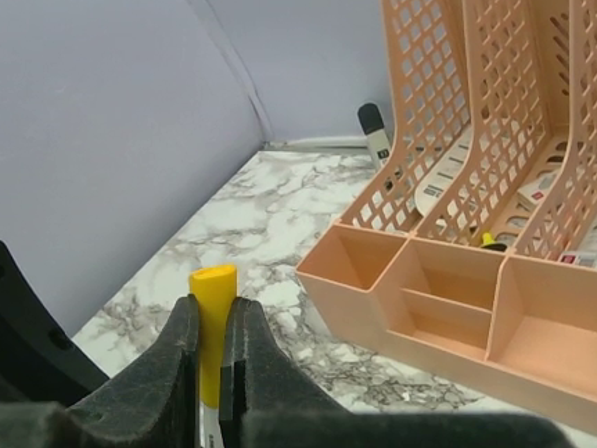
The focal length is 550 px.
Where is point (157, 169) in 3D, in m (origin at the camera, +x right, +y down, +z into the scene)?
(-0.211, -0.081, 0.802)

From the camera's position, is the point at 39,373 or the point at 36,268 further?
the point at 36,268

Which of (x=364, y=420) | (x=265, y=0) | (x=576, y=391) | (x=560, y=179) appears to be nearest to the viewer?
(x=364, y=420)

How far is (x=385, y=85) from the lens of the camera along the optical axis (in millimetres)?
710

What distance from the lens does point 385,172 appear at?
0.541 m

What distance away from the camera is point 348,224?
511mm

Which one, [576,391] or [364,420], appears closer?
[364,420]

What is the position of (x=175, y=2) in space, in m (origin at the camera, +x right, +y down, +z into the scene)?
(-0.180, -0.323, 0.790)

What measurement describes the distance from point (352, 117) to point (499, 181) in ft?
0.964

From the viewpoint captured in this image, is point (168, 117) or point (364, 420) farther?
point (168, 117)

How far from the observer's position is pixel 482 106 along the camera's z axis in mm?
494

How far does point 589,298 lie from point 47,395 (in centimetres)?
33.8

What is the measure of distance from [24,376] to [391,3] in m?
0.454

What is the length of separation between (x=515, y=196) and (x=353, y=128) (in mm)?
298

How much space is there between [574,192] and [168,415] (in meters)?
0.456

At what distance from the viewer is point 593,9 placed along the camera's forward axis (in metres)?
0.431

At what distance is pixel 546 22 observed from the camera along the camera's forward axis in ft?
1.744

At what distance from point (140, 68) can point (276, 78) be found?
0.659 ft

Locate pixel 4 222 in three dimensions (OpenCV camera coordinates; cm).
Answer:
(-37.2, -0.2, 65.8)

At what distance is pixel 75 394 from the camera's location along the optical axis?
170mm

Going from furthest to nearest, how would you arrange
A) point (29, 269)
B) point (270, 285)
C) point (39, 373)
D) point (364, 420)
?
1. point (29, 269)
2. point (270, 285)
3. point (39, 373)
4. point (364, 420)

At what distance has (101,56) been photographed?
722mm

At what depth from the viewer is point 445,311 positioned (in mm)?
426
